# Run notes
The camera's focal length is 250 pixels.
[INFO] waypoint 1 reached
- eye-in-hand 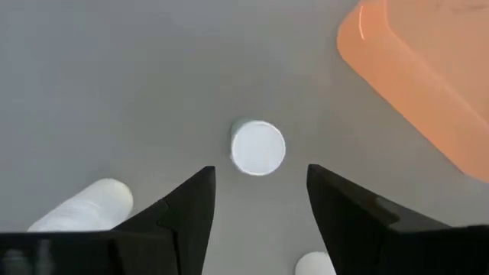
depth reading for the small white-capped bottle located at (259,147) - 4.9 in
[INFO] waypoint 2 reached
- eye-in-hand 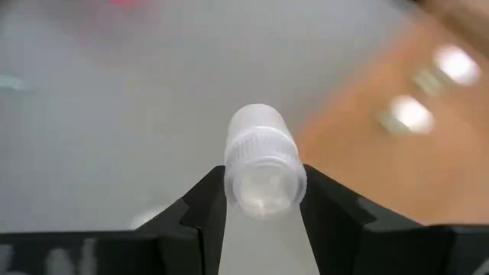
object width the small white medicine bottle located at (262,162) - 1.3 in
